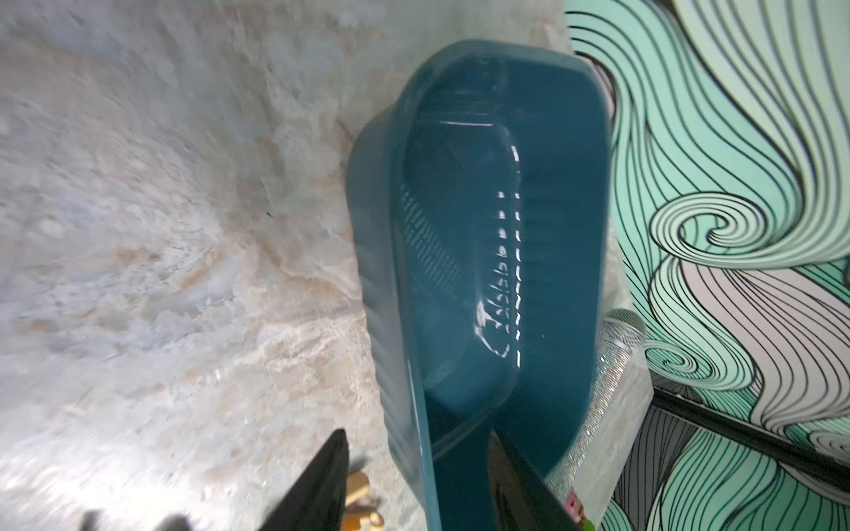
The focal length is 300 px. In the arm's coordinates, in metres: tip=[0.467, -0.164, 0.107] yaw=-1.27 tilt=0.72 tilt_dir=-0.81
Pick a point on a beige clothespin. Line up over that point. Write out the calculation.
Beige clothespin: at (359, 487)
Where the gripper would land: (323, 347)
Gap right in the image ≈ 0.017 m
Gap up in the image ≈ -0.091 m
Image right, in the arm's axes = (cos(yaw), sin(yaw)) = (cos(-1.27), sin(-1.27)) = (0.296, -0.955)
Image up, in the arm's axes = (-sin(yaw), cos(yaw)) = (0.955, 0.296)
Move = gap right * image right + gap up * image up = 0.017 * (0.296, -0.955) + (-0.091) * (0.955, 0.296) = (-0.082, -0.043) m
New position = tip + move = (0.467, -0.164) + (-0.082, -0.043) = (0.385, -0.207) m
Distance to move = sqrt((-0.082)^2 + (-0.043)^2) = 0.093 m
Lined up already (within 0.02 m)? 0.093 >= 0.02, so no
